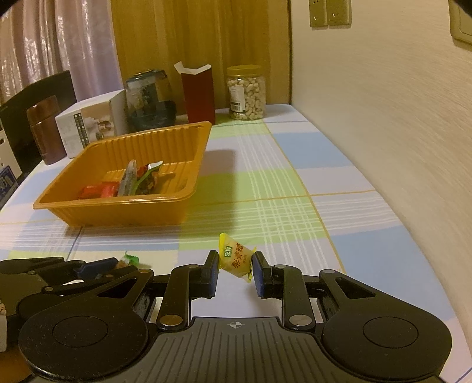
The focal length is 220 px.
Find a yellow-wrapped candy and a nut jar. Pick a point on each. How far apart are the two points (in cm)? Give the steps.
Yellow-wrapped candy: pixel (235, 257), depth ~ 14.0 cm
Nut jar: pixel (246, 81), depth ~ 47.0 cm
Difference in the image plane ~ 32.7 cm
Depth difference = 47.0 - 14.0 = 33.0 cm
Distance = sqrt(difference in the image plane**2 + depth difference**2) = sqrt(32.7**2 + 33.0**2) = 46.5 cm
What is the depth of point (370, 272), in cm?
19.5
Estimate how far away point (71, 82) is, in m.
0.723
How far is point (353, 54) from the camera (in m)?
0.268
